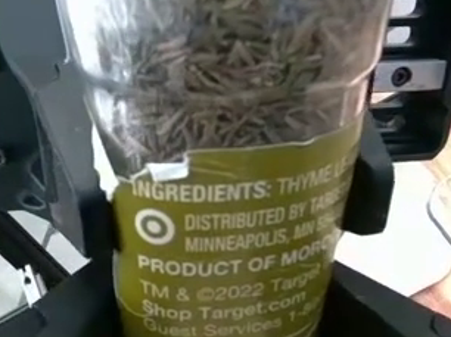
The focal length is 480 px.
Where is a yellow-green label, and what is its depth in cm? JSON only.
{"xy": [229, 230], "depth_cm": 6.4}
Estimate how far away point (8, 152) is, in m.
0.125
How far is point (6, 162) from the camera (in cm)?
12.6
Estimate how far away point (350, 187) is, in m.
0.074
